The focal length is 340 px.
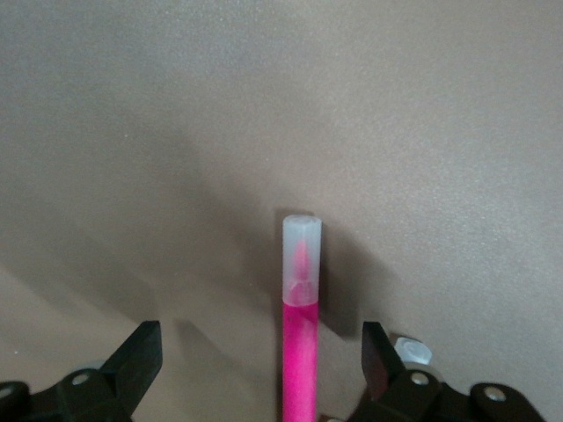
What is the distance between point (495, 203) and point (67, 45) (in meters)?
0.182

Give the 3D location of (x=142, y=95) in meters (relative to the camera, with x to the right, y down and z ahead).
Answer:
(-0.057, -0.048, 0.137)

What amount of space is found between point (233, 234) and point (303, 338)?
0.179ft

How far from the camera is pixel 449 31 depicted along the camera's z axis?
0.122m

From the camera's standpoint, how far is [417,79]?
12.7cm

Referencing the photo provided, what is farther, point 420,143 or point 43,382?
point 43,382

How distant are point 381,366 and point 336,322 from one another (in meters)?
0.039

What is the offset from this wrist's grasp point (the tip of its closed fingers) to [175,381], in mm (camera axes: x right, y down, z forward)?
(-45, 23, 8)

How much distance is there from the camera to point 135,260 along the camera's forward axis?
156 millimetres

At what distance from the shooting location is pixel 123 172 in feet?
0.478

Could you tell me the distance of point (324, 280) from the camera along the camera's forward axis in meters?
0.152

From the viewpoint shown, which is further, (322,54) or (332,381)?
(332,381)

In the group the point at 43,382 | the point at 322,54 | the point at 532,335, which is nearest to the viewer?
the point at 322,54

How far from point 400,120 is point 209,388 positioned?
155 millimetres

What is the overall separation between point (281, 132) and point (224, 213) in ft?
0.138

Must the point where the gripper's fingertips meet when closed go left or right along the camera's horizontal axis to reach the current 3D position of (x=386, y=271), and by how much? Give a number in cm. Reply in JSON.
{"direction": "right", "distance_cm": 5.5}

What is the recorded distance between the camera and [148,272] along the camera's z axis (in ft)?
0.516

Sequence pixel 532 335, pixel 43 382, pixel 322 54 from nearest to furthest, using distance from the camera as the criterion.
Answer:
1. pixel 322 54
2. pixel 532 335
3. pixel 43 382

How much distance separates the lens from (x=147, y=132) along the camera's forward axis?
0.140m

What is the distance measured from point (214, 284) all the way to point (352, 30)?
119mm

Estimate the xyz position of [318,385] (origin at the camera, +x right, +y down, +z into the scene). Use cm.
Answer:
(1.7, 8.4, 16.7)

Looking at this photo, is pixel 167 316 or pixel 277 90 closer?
pixel 277 90

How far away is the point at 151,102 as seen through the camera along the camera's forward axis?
137 mm

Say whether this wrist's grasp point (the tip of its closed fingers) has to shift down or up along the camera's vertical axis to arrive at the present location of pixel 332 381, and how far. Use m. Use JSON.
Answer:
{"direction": "down", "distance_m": 0.019}

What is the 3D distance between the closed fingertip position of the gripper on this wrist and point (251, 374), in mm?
18

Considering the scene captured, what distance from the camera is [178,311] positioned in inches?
6.36

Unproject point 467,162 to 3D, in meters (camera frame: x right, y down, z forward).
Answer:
(0.072, -0.021, 0.134)
